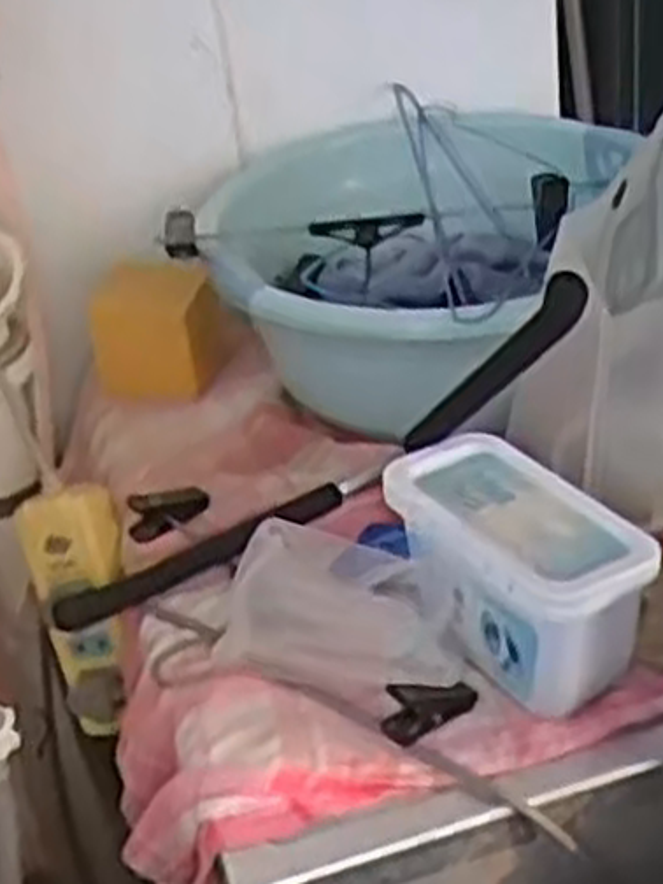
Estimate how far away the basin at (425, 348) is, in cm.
104.2
